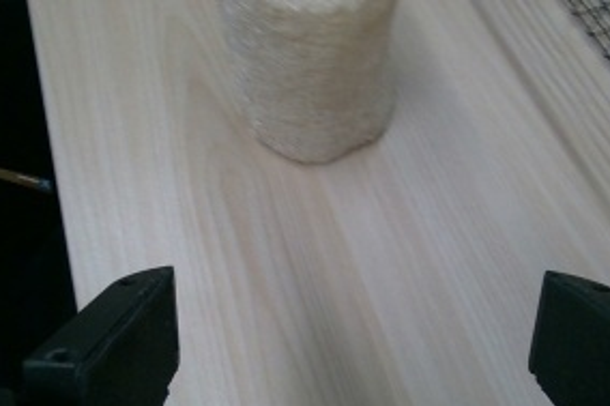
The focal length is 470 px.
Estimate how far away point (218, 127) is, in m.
0.206
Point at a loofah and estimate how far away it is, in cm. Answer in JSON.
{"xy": [308, 44], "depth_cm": 13.8}
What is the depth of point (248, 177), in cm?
19.7
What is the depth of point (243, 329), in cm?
17.5
